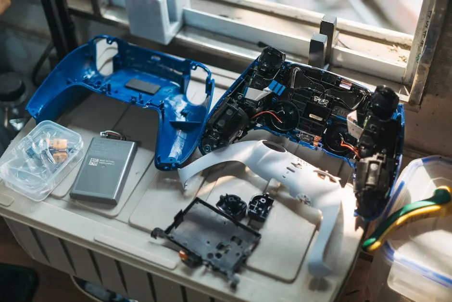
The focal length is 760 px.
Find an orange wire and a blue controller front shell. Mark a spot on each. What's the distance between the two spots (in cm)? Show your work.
Orange wire: pixel (267, 112), depth ≈ 62.4 cm
Blue controller front shell: pixel (119, 87), depth ≈ 66.0 cm
Difference across the image ≈ 12.9 cm
Depth difference = 66.0 − 62.4 = 3.6 cm
Straight-line distance = √(difference across the image² + depth difference²) = √(12.9² + 3.6²) = 13.4 cm
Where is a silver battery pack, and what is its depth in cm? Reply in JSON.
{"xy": [104, 171], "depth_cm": 61.7}
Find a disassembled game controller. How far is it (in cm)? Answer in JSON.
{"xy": [316, 120], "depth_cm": 61.7}
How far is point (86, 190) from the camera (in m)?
0.60
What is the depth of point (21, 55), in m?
0.83
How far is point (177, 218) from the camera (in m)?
0.58
